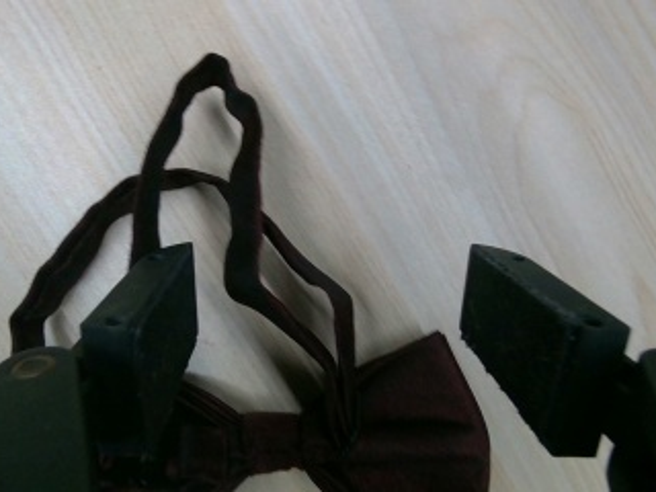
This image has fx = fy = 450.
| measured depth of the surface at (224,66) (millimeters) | 130 |
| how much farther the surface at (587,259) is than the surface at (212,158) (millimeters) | 20 |
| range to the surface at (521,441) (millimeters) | 152 |
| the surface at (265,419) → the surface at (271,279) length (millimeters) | 41 |
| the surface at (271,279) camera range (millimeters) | 137 |
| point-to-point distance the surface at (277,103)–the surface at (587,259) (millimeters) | 112 |
